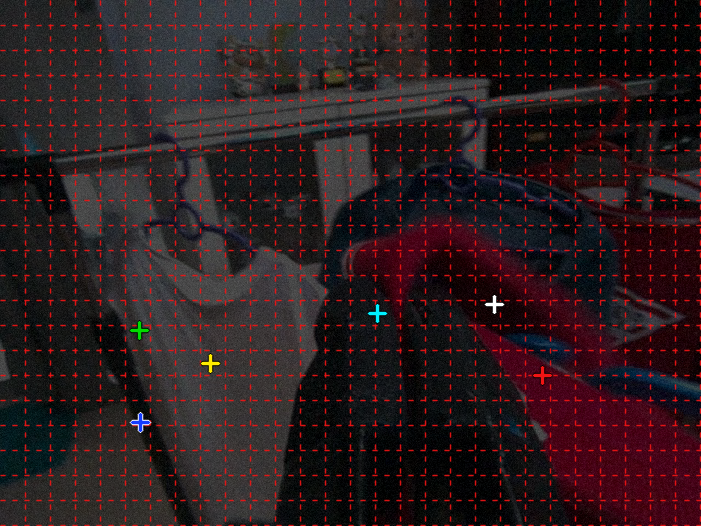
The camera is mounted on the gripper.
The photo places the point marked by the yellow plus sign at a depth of 53 cm.
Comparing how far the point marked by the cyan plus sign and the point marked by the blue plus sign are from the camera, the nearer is the point marked by the cyan plus sign.
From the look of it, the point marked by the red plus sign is 10 cm from the camera.
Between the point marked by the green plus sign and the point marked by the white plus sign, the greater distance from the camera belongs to the point marked by the green plus sign.
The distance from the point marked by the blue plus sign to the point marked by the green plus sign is 13 cm.
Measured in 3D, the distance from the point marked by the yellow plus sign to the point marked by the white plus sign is 48 cm.
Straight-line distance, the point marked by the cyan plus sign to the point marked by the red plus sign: 5 cm.
